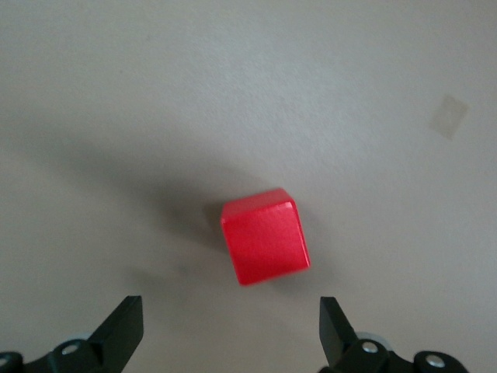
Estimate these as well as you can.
how much further forward from the gripper tips to the red cube at pixel (265,238)
a. 0.011 m
b. 0.006 m
c. 0.018 m
d. 0.031 m
-> d.
which way to nudge the arm for the red cube at pixel (265,238), left or right
a. right
b. left
-> a.
For alignment with the red cube at pixel (265,238), how much vertical motion in the tool frame does the gripper need?
a. 0.029 m up
b. 0.029 m down
-> a.
